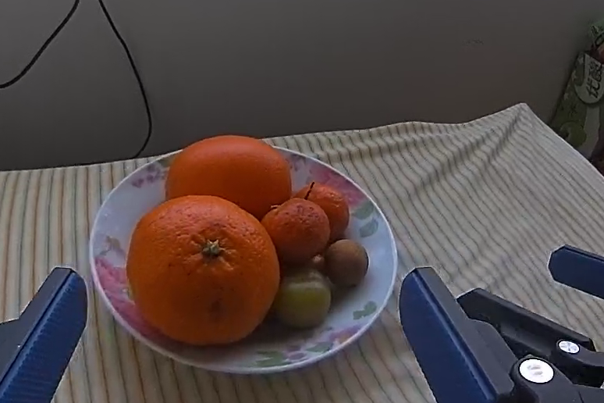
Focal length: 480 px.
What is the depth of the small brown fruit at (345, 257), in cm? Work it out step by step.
True span ~ 2.8 cm
Endpoints: (345, 239), (345, 288)
Span in the image = 288 - 239 = 49 px
Distance from the camera = focal length * true span / span in the image = 480 * 2.8 / 49 = 27.4 cm
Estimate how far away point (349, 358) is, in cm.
24.0
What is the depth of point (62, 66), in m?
0.500
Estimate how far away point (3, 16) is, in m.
0.446
